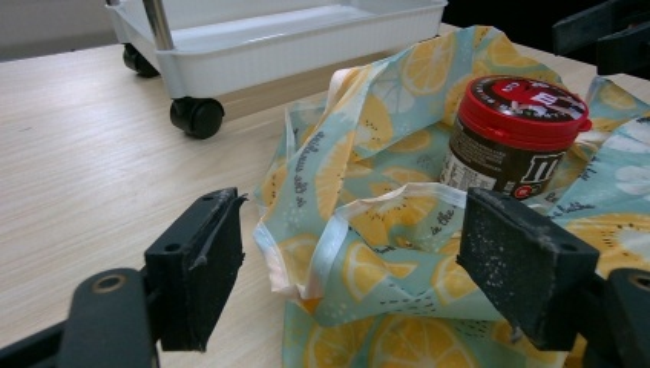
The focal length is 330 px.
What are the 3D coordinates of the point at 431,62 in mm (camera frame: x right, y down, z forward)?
(65, -75, 203)

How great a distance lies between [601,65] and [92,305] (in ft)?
0.941

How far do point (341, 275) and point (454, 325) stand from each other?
0.142 feet

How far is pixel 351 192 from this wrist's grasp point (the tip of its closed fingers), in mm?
79

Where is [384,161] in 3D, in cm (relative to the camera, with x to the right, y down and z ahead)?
(3.8, -1.4, 21.3)

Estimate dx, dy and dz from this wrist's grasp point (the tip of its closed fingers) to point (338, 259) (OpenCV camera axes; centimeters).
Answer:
(-0.5, 2.0, 0.9)

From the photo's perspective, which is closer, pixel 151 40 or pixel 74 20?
pixel 151 40

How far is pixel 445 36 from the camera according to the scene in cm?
20.3

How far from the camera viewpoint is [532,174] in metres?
0.186

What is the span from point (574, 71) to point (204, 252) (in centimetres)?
50.1

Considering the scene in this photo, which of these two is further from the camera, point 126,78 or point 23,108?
point 126,78

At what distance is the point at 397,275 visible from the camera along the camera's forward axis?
0.120 m

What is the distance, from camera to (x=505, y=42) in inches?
9.33

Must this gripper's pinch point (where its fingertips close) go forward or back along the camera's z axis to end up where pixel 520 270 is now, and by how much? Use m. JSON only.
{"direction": "back", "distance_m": 0.041}

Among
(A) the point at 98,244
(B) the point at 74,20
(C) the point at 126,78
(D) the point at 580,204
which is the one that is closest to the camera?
(D) the point at 580,204

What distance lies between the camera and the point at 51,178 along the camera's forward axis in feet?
0.777

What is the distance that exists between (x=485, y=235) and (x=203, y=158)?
22.6cm

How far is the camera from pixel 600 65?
0.705ft

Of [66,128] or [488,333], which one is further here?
[66,128]

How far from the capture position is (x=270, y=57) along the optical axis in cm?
26.8

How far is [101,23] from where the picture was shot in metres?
1.297

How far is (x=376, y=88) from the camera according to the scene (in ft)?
0.610

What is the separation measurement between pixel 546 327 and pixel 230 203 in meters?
0.076

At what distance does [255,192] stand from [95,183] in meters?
0.114

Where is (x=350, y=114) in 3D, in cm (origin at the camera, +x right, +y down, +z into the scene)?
(1.2, -3.3, 15.9)

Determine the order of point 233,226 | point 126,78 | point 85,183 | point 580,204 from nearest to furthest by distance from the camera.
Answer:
point 233,226
point 580,204
point 85,183
point 126,78

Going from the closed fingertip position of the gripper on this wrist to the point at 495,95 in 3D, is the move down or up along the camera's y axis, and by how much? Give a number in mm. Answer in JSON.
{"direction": "up", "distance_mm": 58}
